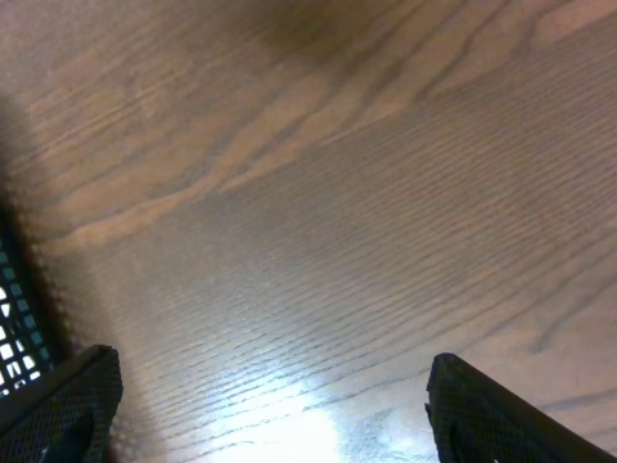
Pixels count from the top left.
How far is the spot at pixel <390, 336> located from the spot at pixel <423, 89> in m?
0.164 m.

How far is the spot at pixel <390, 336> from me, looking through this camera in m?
0.285 m.

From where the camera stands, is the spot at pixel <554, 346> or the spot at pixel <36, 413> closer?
The spot at pixel <36, 413>.

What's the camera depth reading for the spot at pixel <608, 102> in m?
0.273 m.

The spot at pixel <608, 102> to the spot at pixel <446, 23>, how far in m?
0.110 m.

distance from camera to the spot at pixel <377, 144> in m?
0.279 m.

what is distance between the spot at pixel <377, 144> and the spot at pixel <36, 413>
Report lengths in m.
0.250 m.

